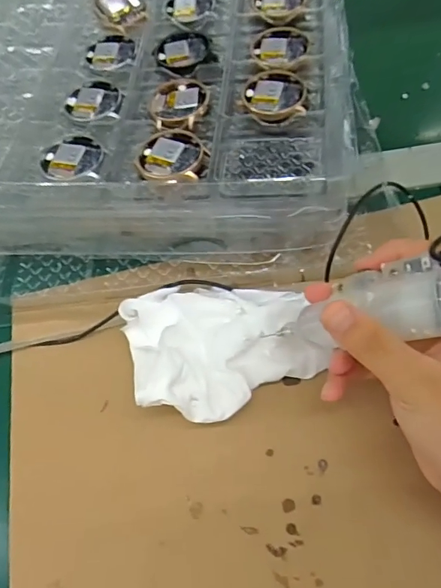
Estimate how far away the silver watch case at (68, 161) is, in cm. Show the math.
Endpoints: (41, 159), (102, 159)
Real size ≈ 4.2 cm
Size in pixels = 102 - 41 = 61 px
Focal length ≈ 450 px
Depth = focal length * real size / size in pixels = 450 * 4.2 / 61 = 31.0 cm
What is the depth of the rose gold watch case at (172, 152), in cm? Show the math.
Endpoints: (137, 158), (209, 158)
Real size ≈ 4.8 cm
Size in pixels = 209 - 137 = 72 px
Depth = focal length * real size / size in pixels = 450 * 4.8 / 72 = 30.0 cm
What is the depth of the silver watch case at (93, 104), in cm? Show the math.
Endpoints: (64, 105), (123, 97)
Real size ≈ 4.4 cm
Size in pixels = sqrt((123 - 64)^2 + (105 - 97)^2) = 60 px
Depth = focal length * real size / size in pixels = 450 * 4.4 / 60 = 33.0 cm
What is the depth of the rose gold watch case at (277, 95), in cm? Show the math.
Endpoints: (240, 98), (307, 98)
Real size ≈ 4.7 cm
Size in pixels = 307 - 240 = 67 px
Depth = focal length * real size / size in pixels = 450 * 4.7 / 67 = 31.6 cm
